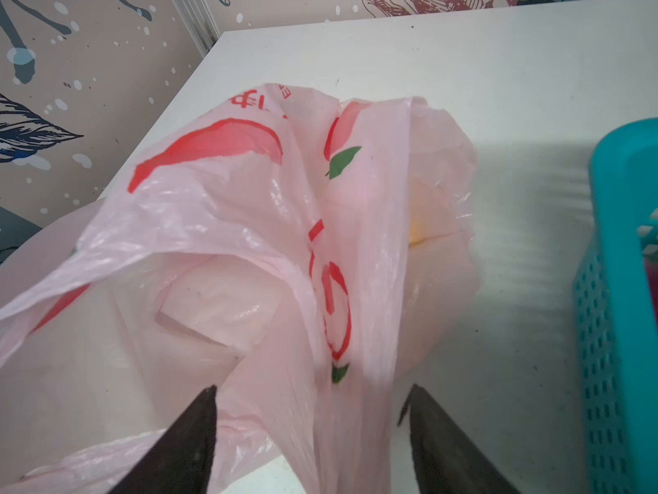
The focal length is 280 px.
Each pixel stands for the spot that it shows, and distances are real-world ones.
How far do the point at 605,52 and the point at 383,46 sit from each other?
25.0 centimetres

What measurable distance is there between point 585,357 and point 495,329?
0.159 ft

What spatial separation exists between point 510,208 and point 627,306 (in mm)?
157

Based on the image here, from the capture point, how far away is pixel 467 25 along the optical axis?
0.387 metres

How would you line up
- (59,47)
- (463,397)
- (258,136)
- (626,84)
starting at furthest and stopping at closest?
(59,47), (626,84), (463,397), (258,136)

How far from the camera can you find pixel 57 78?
374mm

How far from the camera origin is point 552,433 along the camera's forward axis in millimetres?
181

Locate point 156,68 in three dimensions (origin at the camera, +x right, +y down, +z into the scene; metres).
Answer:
(-0.327, -0.316, 0.499)

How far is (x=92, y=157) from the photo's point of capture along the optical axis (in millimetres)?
431

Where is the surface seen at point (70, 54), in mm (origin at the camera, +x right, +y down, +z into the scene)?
(-382, -265, 381)

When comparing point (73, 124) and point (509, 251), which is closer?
point (509, 251)

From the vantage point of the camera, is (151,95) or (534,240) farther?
(151,95)

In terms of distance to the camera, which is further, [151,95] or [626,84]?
[151,95]

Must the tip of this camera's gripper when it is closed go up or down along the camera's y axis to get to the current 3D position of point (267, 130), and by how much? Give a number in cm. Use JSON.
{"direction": "up", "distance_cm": 9.7}

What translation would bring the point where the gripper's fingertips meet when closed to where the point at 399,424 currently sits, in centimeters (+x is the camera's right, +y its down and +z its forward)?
(5.5, 6.7, 10.4)

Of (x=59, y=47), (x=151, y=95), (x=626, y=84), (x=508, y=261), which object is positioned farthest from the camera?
(x=151, y=95)

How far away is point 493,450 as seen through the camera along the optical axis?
18.3 centimetres

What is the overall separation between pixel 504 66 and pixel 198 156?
0.386 metres

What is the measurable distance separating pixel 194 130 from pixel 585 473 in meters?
0.272

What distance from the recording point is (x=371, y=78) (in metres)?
0.380

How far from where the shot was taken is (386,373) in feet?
0.342

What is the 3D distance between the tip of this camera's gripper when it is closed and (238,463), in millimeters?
156

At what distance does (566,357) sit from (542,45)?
0.339 metres

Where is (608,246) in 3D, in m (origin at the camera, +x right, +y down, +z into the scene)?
(0.119, 0.000, 0.126)

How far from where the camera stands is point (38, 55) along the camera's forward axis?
1.150 ft

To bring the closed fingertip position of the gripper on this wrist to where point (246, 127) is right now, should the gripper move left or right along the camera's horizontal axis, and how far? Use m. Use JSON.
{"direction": "left", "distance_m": 0.029}

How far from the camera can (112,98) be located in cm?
44.1
